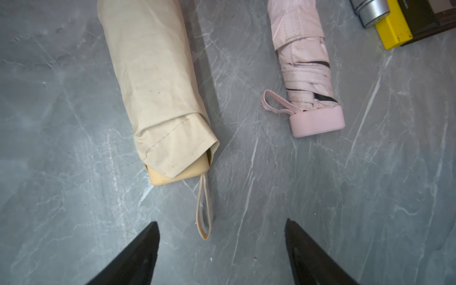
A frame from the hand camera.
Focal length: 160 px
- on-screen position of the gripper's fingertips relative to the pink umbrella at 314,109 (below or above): below
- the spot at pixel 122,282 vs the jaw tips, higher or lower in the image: lower
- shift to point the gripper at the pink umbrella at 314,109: right: 9.2 centimetres / up: 4.1 centimetres
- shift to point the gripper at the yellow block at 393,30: right: 22.4 centimetres / up: 11.5 centimetres
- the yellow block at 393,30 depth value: 21.2 centimetres
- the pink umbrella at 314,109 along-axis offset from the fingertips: 9.9 centimetres
